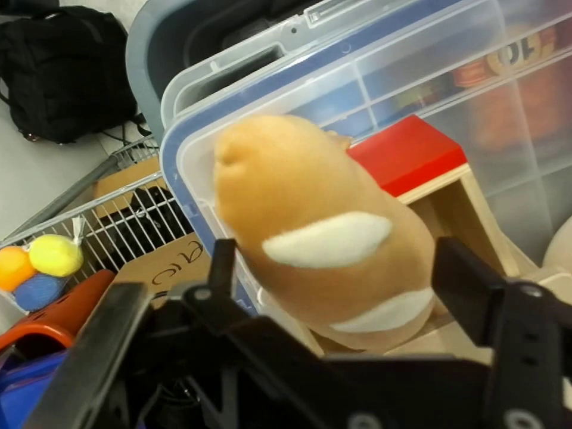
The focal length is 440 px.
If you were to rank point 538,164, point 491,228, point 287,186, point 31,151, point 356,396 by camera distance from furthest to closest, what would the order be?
point 31,151
point 538,164
point 491,228
point 287,186
point 356,396

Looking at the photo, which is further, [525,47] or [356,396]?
[525,47]

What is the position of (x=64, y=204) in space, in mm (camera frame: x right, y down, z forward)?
(-487, -23, 931)

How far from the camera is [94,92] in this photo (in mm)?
1036

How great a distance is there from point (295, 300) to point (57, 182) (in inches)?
42.27

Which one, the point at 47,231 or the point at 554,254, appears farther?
the point at 47,231

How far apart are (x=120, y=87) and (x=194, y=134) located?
95.2 centimetres

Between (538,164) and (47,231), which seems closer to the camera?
(538,164)

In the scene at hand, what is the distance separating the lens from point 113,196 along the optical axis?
682mm

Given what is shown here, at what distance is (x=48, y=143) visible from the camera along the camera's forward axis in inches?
42.87

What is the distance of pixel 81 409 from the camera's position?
0.078 meters

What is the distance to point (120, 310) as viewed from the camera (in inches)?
4.19

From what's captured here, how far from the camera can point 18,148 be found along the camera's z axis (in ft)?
3.192

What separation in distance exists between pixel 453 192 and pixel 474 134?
100 mm

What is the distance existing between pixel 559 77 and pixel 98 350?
313 millimetres

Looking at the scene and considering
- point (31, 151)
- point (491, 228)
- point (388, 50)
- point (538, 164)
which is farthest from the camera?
point (31, 151)

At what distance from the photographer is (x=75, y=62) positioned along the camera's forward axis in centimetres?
97.9

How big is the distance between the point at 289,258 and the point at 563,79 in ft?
0.809

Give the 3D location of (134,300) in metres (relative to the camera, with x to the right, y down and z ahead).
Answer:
(-0.039, 0.022, 0.111)

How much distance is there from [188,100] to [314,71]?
0.395ft

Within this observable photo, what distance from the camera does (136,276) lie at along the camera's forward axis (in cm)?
64.5

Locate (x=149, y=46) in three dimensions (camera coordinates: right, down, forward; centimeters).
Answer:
(-10.9, -13.4, 34.3)

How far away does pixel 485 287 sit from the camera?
13.7 centimetres
